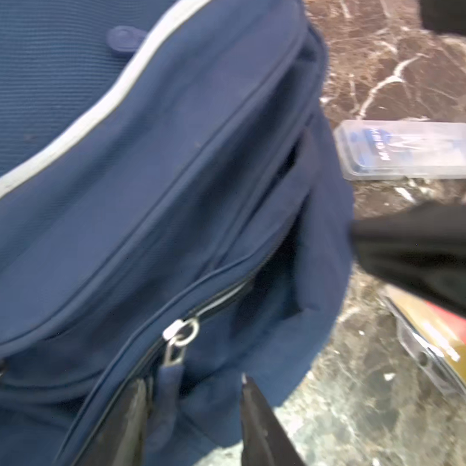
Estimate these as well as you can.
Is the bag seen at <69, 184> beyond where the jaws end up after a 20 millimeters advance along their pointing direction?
Yep.
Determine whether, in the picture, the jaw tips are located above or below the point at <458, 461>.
Above.
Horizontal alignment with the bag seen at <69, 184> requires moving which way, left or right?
Left.
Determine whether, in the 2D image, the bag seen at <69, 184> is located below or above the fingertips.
Above.
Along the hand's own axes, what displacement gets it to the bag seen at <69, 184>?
Left 45 millimeters; up 53 millimeters; forward 43 millimeters.
